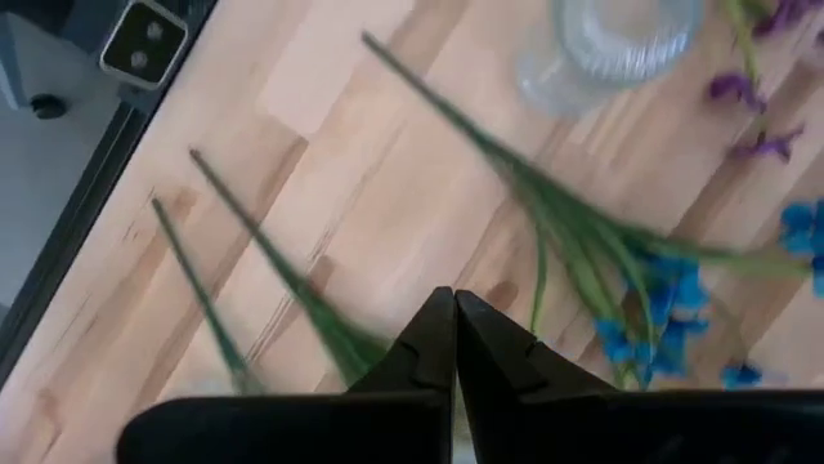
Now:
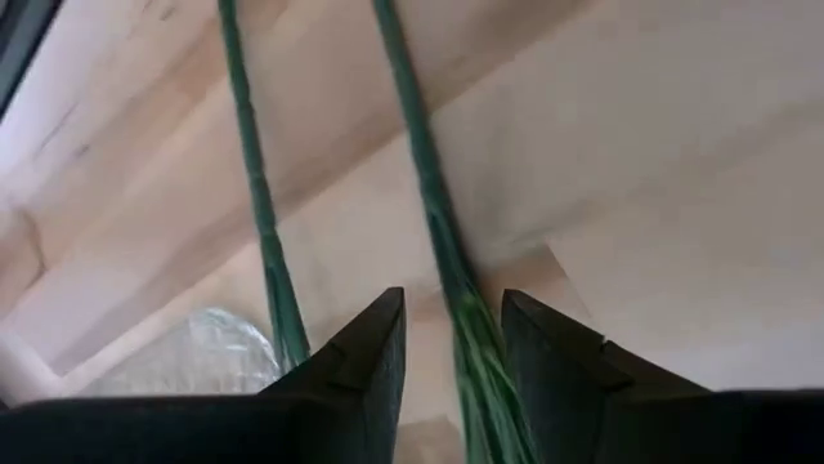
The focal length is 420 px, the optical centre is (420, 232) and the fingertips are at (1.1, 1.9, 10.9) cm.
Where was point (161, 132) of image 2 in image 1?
[139, 290]
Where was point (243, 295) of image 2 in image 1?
[204, 361]
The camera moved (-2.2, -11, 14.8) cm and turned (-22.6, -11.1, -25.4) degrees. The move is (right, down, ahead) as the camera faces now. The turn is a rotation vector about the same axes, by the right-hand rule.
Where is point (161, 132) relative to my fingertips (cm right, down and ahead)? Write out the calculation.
Same point in image 1: (139, 290)
Lens distortion: small
Without the rotation = (139, 290) rotated by (22.6, 11.1, 25.4) degrees = (265, 21)
Disparity in y = 21 - 132 = -111 px
Pixels from centre = 21 - 232 = -211 px
Depth = (focal length * move down - pixels from centre * move ahead) / disparity = (420 * (-11) - (-211) * 14.8) / (-111) = (-4620 - (-3122.8)) / (-111) = -1497.2 / (-111) = 13.5 cm
Right of the camera = (x - centre x) * depth / focal length = (161 - 420) * 13.5 / 420 = -8.3 cm
Down from the camera = (y - centre y) * depth / focal length = (132 - 232) * 13.5 / 420 = -3.2 cm
From the fingertips = (right, down, depth) - fingertips = (-8.3, -3.2, 13.5) - (1.1, 1.9, 10.9) = (-9.4, -5.1, 2.6) cm
Between the fingers? no
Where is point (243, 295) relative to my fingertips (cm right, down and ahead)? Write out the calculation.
Same point in image 1: (204, 361)
Lens distortion: small
Without the rotation = (204, 361) rotated by (22.6, 11.1, 25.4) degrees = (301, 113)
Disparity in y = 113 - 295 = -182 px
Pixels from centre = 113 - 232 = -119 px
Depth = (focal length * move down - pixels from centre * move ahead) / disparity = (420 * (-11) - (-119) * 14.8) / (-182) = (-4620 - (-1761.2)) / (-182) = -2858.8 / (-182) = 15.7 cm
Right of the camera = (x - centre x) * depth / focal length = (243 - 420) * 15.7 / 420 = -6.6 cm
Down from the camera = (y - centre y) * depth / focal length = (295 - 232) * 15.7 / 420 = 2.4 cm
From the fingertips = (right, down, depth) - fingertips = (-6.6, 2.4, 15.7) - (1.1, 1.9, 10.9) = (-7.7, 0.5, 4.8) cm
Between the fingers? no
